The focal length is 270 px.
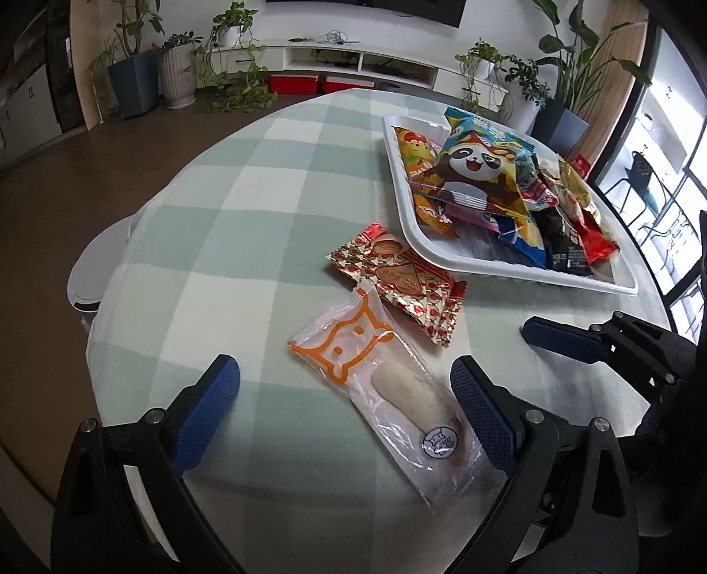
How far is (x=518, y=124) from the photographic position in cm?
149.1

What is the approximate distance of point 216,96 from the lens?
1.525m

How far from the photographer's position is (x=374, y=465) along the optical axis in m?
0.106

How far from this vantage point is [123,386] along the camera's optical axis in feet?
0.344

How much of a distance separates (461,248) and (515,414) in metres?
0.133

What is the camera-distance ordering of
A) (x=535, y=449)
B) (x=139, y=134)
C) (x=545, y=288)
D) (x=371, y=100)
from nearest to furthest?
(x=535, y=449), (x=545, y=288), (x=371, y=100), (x=139, y=134)

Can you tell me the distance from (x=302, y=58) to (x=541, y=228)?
7.188 feet

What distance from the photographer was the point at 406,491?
0.099 meters

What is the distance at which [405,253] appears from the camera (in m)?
0.167

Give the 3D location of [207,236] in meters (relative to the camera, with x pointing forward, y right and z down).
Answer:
(0.168, -0.095, -0.032)

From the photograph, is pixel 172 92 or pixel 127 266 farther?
pixel 172 92

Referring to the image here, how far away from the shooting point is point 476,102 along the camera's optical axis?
1423 mm

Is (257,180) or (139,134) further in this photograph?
(139,134)

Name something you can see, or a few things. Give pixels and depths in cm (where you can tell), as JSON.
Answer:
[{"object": "white tray", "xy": [423, 247], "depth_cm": 14.5}, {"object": "clear cat-print packet", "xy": [384, 392]}, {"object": "red-gold wrapper", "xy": [397, 282], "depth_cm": 15.4}]

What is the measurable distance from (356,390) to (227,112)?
182.7 cm

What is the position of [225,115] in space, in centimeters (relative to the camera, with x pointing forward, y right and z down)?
(132.5, -73.8, -103.0)

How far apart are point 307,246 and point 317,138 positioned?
15.5cm

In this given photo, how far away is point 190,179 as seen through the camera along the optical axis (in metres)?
0.203
